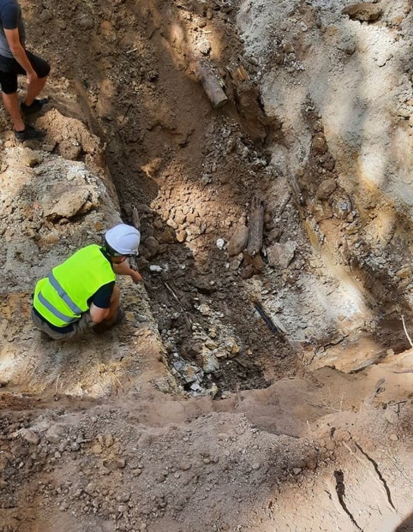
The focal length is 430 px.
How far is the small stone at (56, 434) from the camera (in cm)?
279.7
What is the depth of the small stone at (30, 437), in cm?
273.4
